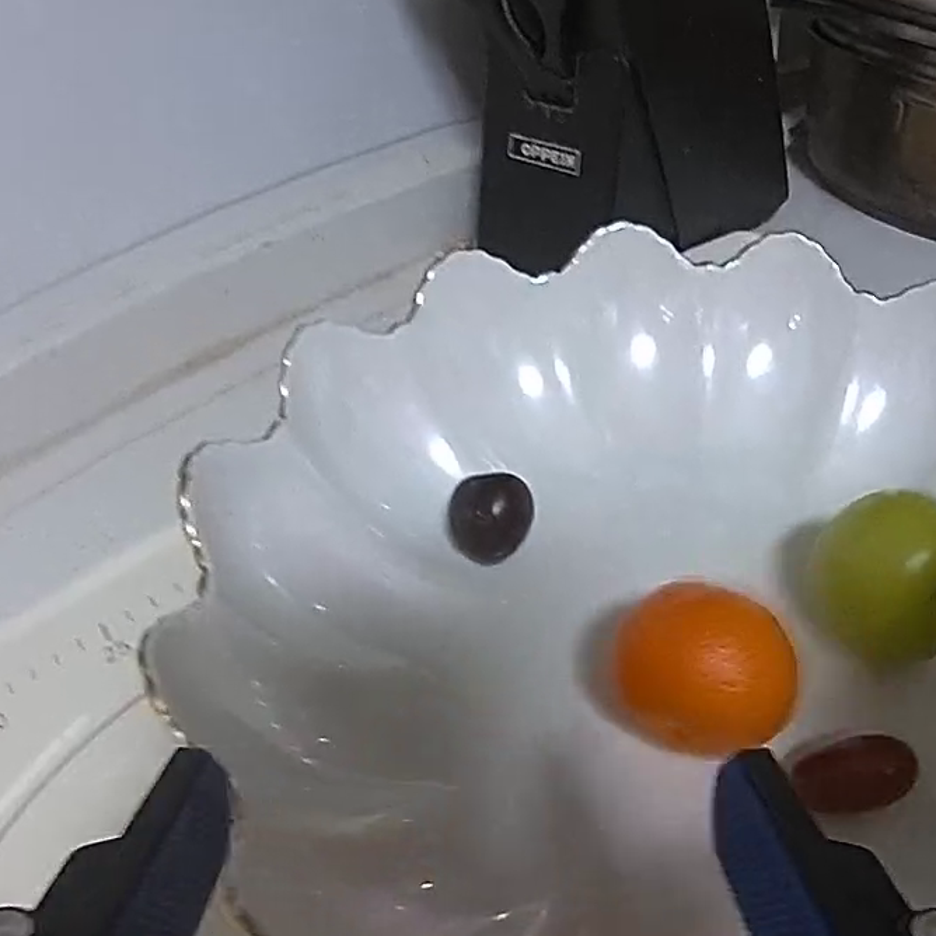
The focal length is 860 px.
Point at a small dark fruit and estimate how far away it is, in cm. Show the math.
Position in the image: (492, 506)
Edge pixels: (490, 472), (490, 565)
Size in pixels = 565 - 472 = 93 px
Physical size: about 2.9 cm
Distance from the camera = focal length * physical size / size in pixels = 860 * 2.9 / 93 = 26.8 cm
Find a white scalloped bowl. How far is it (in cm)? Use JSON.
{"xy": [453, 842], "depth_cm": 20.2}
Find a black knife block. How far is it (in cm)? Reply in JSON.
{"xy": [671, 133], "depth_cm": 34.5}
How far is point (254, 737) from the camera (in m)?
0.186
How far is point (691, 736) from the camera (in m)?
0.213
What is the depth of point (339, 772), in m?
0.203
